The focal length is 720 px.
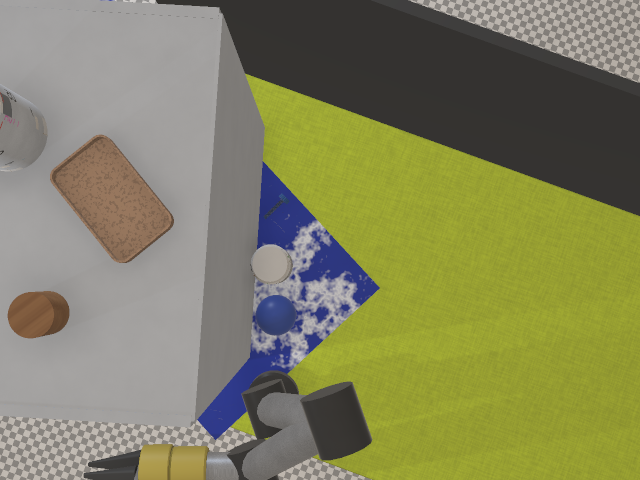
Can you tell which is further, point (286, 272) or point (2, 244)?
point (286, 272)

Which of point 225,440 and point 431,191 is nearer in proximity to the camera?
point 431,191

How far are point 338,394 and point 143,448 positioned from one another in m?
0.435

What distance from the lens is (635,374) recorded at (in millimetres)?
1203

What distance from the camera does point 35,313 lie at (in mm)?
637

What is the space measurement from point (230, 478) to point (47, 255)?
0.553 meters

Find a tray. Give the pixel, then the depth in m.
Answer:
[111, 199], 0.679 m

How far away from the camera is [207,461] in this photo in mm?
1094

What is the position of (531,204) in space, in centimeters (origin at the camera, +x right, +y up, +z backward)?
(35.9, 6.0, -121.7)

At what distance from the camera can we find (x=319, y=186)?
1.219 m

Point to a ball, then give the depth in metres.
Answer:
(275, 315), 1.140 metres

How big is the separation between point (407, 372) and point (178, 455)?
39.4 cm

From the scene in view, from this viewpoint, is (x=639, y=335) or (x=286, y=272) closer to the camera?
(x=286, y=272)

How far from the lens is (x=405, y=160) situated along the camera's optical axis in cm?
122.1

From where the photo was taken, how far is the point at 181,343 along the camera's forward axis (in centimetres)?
67.6

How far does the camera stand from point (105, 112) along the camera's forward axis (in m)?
0.686

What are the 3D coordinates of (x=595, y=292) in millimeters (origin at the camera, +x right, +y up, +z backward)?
(465, -89, -1210)

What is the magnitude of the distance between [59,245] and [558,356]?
33.68 inches

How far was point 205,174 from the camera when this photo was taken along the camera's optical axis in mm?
683
